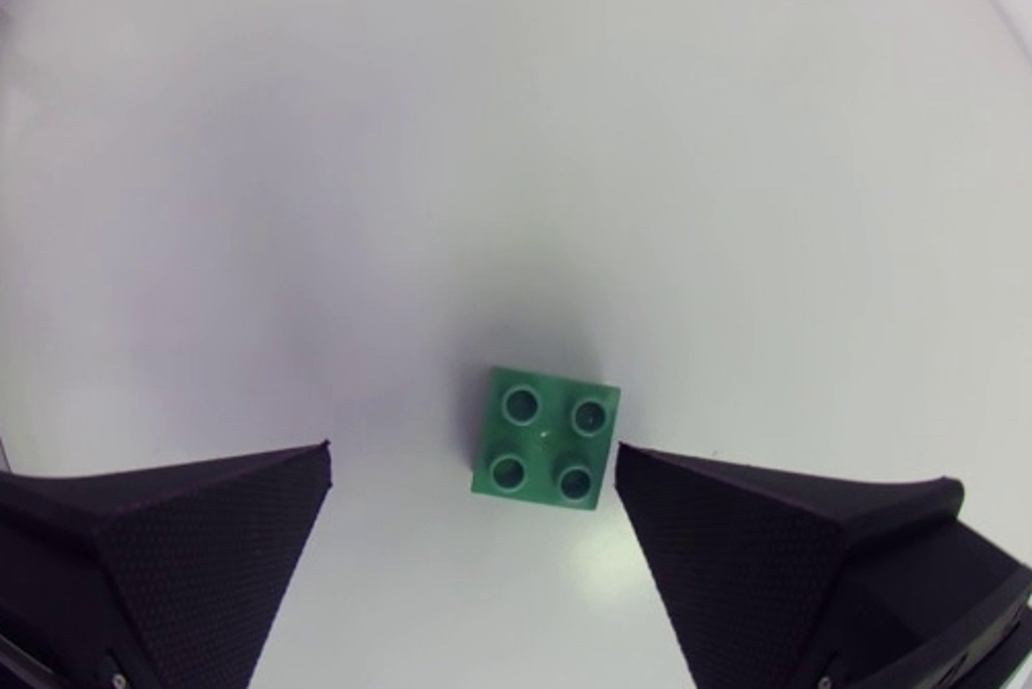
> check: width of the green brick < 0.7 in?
no
